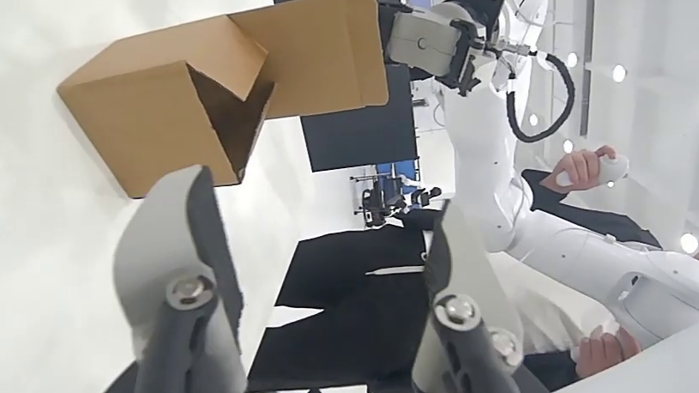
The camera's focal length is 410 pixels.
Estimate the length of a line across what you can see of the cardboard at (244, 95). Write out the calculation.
Real size ≈ 19.1 cm
Endpoints: (84, 132), (382, 64)
Size in the image = √((382 − 84)² + (132 − 64)²) = 306 px
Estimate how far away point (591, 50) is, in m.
5.717
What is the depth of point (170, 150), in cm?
24.1
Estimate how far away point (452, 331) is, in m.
0.082
